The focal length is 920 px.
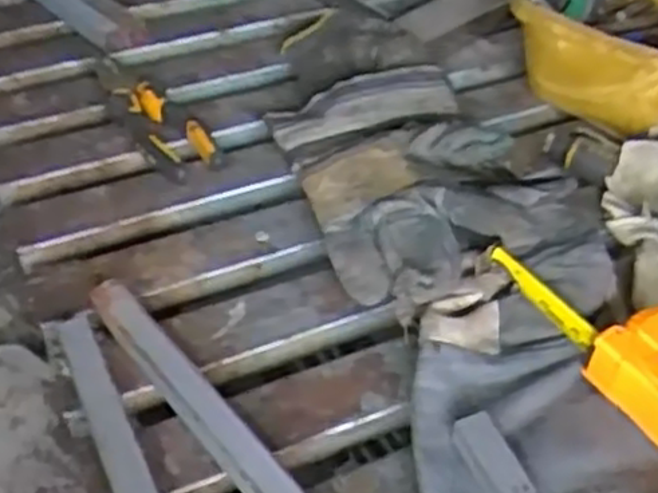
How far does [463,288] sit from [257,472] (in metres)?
0.174

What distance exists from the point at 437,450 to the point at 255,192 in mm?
264

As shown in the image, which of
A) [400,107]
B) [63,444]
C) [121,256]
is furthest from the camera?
[63,444]

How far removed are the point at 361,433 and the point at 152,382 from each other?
12.7 centimetres

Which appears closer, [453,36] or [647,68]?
[647,68]

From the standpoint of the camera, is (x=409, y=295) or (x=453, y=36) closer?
(x=409, y=295)

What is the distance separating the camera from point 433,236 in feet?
1.950

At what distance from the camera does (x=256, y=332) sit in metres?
0.581

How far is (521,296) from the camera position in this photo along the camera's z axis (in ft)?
1.861

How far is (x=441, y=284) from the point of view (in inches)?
22.41

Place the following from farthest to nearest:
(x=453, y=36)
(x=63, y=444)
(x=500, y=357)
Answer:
(x=63, y=444), (x=453, y=36), (x=500, y=357)

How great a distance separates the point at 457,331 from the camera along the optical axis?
1.797 feet

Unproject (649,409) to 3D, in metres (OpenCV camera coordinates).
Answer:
(0.177, 0.090, 0.499)

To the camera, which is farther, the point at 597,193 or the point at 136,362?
the point at 597,193

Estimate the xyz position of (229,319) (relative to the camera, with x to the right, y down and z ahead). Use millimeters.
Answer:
(-62, 46, 590)

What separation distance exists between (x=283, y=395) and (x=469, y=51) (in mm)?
397

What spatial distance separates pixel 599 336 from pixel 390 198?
6.68 inches

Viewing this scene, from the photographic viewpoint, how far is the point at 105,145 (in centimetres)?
73.3

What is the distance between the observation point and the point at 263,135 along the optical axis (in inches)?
28.77

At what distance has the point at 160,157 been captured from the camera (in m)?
0.699

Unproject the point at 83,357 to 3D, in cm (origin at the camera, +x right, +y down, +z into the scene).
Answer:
(-14.3, 6.5, 55.4)

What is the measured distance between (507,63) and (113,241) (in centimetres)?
38.2

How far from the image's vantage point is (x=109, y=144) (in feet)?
2.393
